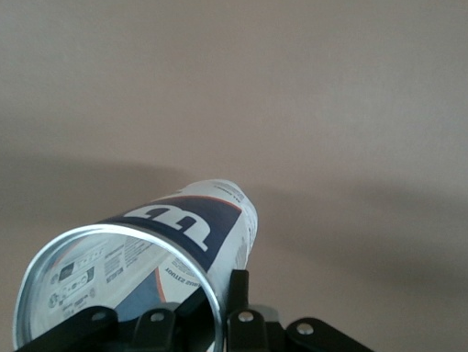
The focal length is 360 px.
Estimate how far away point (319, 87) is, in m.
0.44
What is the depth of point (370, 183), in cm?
46.5
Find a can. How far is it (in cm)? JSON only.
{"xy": [131, 262], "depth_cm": 20.4}
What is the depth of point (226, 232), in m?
0.17
